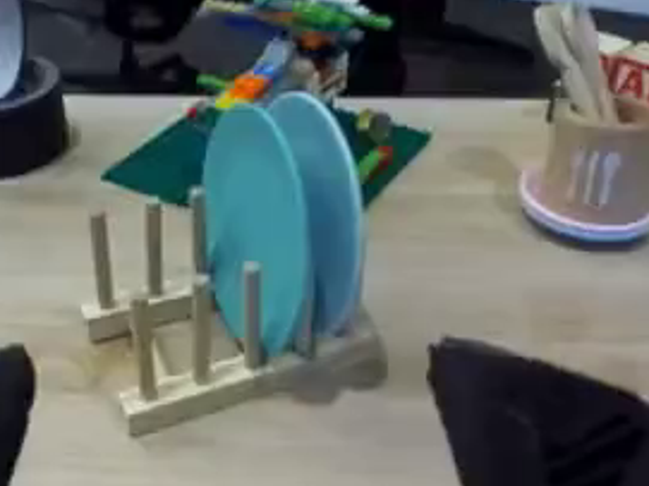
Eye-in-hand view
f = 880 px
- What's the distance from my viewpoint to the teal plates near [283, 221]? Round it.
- 36 centimetres
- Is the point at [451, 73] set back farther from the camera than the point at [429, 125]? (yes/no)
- yes
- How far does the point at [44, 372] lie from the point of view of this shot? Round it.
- 41 centimetres
